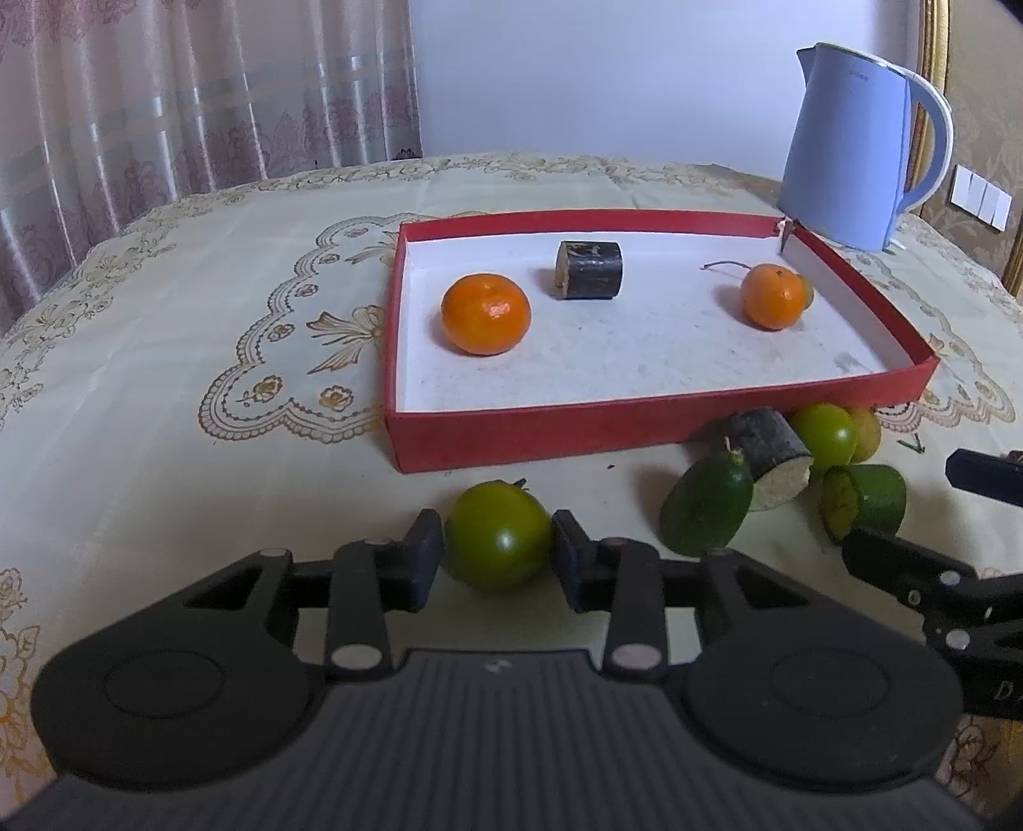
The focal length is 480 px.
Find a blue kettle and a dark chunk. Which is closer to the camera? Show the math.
Blue kettle: pixel (857, 147), depth ≈ 33.6 cm
Dark chunk: pixel (589, 270), depth ≈ 25.7 cm
Depths: 25.7 < 33.6
Closer: dark chunk
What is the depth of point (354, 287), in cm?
30.3
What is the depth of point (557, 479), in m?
0.18
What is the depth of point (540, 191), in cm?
44.3
